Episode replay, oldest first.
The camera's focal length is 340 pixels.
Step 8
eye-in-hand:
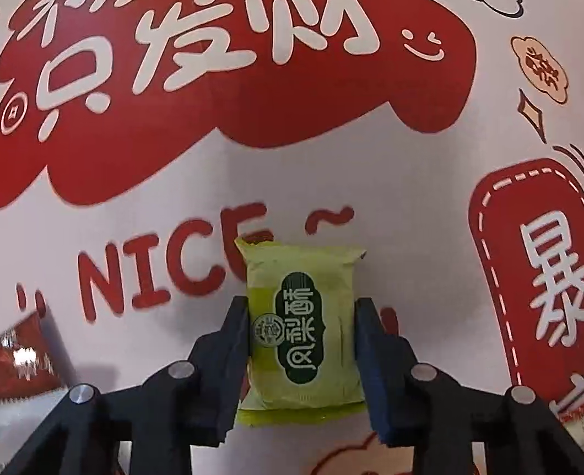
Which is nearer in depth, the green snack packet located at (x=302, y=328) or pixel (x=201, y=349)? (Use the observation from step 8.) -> pixel (x=201, y=349)
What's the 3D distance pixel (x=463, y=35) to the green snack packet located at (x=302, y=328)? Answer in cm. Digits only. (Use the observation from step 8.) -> 19
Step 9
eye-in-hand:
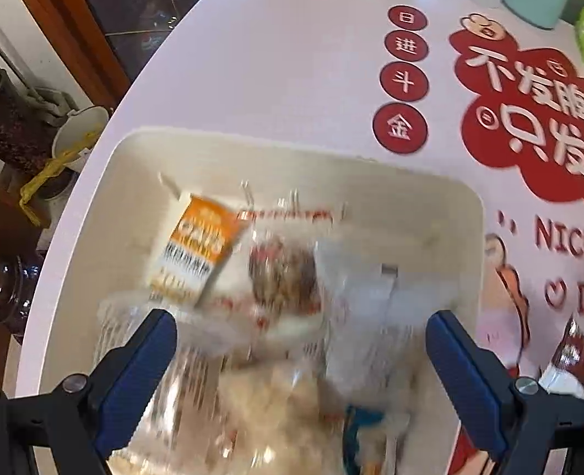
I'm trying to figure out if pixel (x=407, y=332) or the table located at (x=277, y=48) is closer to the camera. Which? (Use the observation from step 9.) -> pixel (x=407, y=332)
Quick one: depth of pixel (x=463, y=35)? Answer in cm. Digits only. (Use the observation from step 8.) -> 16
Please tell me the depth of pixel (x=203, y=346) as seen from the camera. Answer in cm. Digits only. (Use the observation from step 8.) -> 9
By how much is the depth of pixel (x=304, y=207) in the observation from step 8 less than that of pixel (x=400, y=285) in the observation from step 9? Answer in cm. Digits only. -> 5
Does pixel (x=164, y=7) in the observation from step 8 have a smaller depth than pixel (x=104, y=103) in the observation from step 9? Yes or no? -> yes
